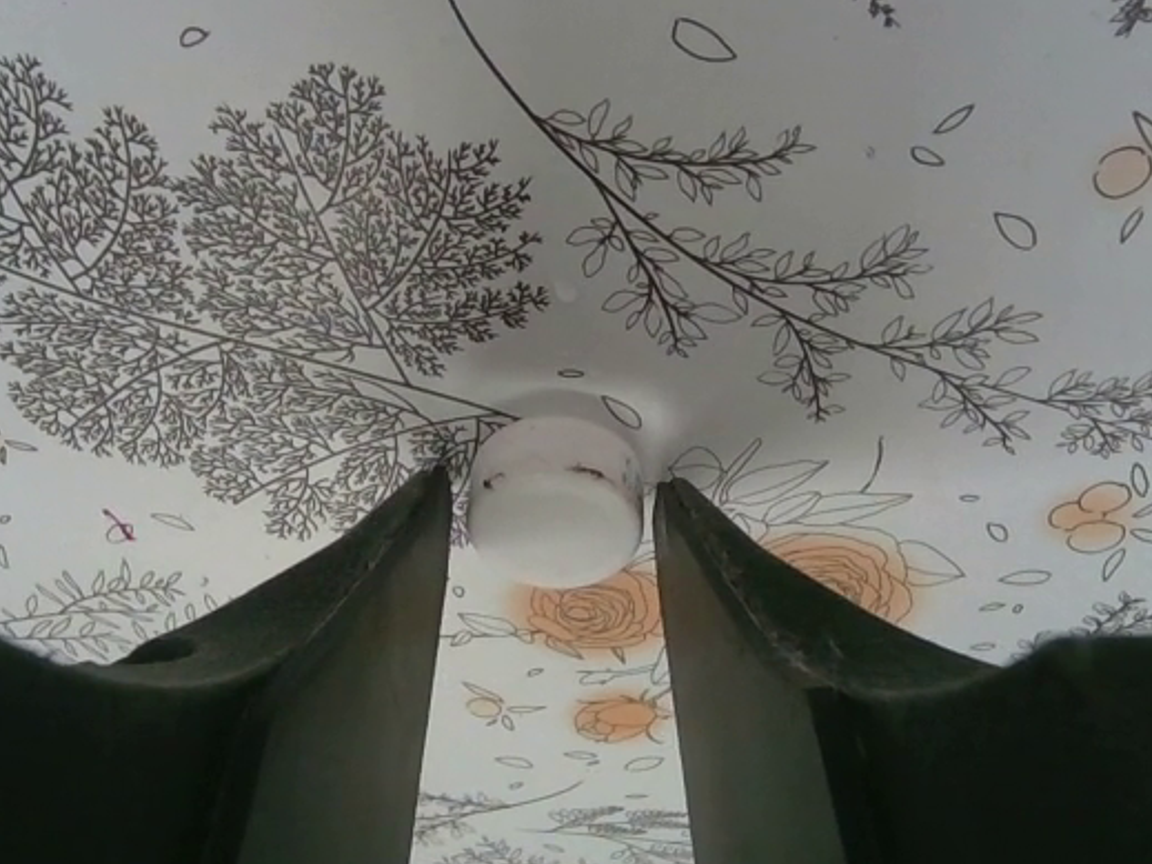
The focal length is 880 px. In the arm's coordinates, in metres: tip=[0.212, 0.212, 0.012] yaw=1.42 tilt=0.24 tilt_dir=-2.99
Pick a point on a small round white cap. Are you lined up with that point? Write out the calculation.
Small round white cap: at (556, 494)
Where the gripper would land: (549, 490)
Offset right in the image ≈ 0.001 m
Offset up in the image ≈ 0.010 m
Image right, in the arm's axes = (cos(yaw), sin(yaw)) = (cos(1.42), sin(1.42)) = (0.150, 0.989)
Image up, in the arm's axes = (-sin(yaw), cos(yaw)) = (-0.989, 0.150)
Move = offset right * image right + offset up * image up = 0.001 * (0.150, 0.989) + 0.010 * (-0.989, 0.150) = (-0.010, 0.002) m
Target = tip + move = (0.212, 0.212) + (-0.010, 0.002) = (0.202, 0.214) m
Distance to move = sqrt((-0.010)^2 + 0.002^2) = 0.010 m
Lined up (within 0.02 m)? 0.010 < 0.02, so yes
